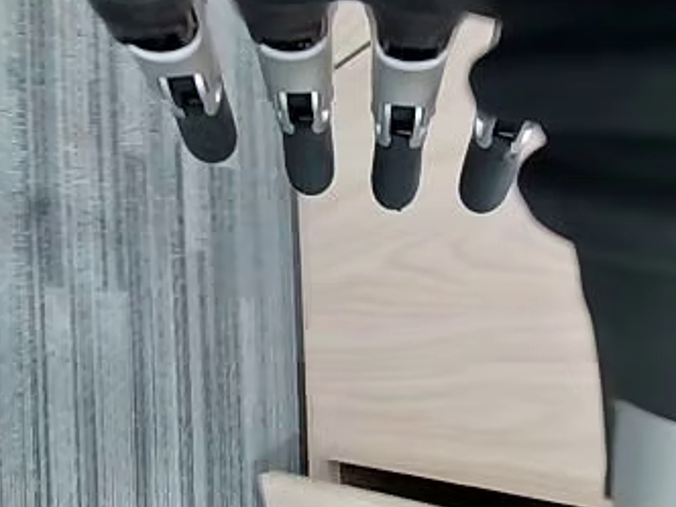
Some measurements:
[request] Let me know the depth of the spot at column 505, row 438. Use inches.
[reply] approx. 18.3in
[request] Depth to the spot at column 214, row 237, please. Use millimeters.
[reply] approx. 699mm
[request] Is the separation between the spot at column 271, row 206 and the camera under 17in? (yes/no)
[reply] no
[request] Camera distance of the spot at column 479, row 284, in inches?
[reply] approx. 19.7in
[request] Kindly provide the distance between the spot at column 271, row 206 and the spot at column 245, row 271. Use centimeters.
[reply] approx. 8.5cm
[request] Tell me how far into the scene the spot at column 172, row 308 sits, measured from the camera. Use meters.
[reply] approx. 0.657m
